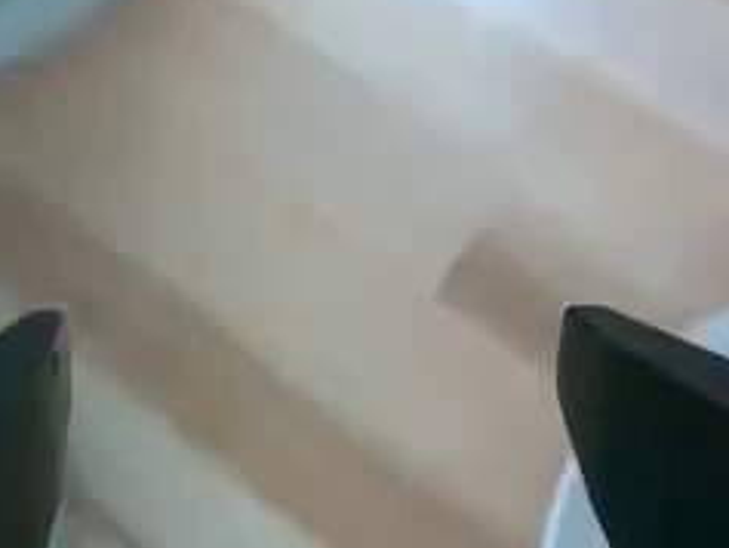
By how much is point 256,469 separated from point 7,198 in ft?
0.425

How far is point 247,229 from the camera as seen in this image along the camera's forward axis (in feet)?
1.116

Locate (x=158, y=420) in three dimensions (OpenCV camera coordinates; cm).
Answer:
(-7.1, 5.0, 34.2)

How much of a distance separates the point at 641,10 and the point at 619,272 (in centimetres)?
8.5

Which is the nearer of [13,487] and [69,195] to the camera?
[13,487]

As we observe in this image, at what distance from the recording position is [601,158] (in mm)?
333

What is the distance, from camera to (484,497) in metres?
0.335

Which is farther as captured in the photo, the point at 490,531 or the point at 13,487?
the point at 490,531

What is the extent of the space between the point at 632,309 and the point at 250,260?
12.3 centimetres

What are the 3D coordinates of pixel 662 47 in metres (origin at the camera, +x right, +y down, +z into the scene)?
(0.095, -0.074, 0.332)

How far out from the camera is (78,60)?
344 millimetres

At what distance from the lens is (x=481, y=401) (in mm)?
335

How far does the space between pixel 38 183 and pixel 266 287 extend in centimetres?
9.1

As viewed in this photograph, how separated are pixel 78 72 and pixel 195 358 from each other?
110mm

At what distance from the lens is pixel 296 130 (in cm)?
33.9

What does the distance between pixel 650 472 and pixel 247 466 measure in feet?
0.845

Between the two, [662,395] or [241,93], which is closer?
[662,395]

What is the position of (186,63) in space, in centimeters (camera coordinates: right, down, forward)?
(-6.3, -7.4, 34.2)

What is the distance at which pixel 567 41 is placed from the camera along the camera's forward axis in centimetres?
33.4

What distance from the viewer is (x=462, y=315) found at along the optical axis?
1.102 ft

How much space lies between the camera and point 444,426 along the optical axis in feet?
1.102
